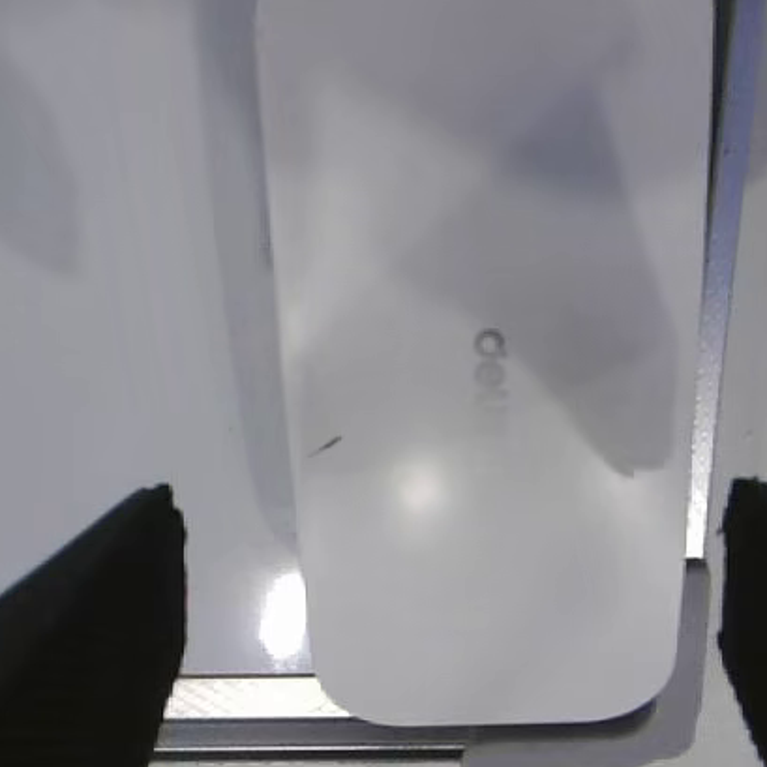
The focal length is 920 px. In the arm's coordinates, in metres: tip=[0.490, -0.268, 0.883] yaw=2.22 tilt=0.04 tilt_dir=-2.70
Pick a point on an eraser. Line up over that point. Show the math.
Eraser: at (482, 327)
Where the gripper would land: (444, 445)
Gap right in the image ~ 0.007 m
Gap up in the image ~ 0.020 m
Image right, in the arm's axes = (cos(yaw), sin(yaw)) = (cos(2.22), sin(2.22)) = (-0.605, 0.797)
Image up, in the arm's axes = (-sin(yaw), cos(yaw)) = (-0.797, -0.605)
Move = gap right * image right + gap up * image up = 0.007 * (-0.605, 0.797) + 0.020 * (-0.797, -0.605) = (-0.020, -0.007) m
Goal = tip + move = (0.490, -0.268) + (-0.020, -0.007) = (0.470, -0.275) m
Distance to move = sqrt((-0.020)**2 + (-0.007)**2) = 0.021 m
Lined up before moving (within 0.02 m)? 0.021 >= 0.02, so no
